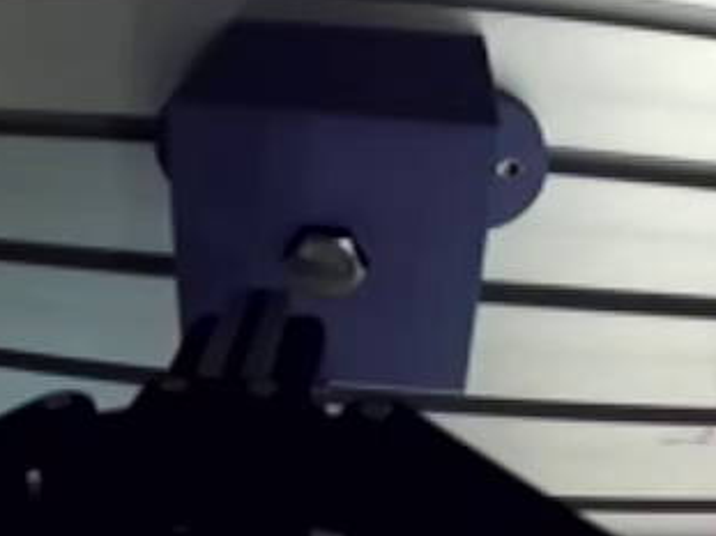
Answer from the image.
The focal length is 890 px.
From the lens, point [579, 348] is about 11.9 in away.
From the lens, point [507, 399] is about 12.8 in away.
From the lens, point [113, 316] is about 12.3 in away.
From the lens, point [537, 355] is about 12.0 in away.
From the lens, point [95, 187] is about 11.2 in away.
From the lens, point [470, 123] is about 7.5 in away.
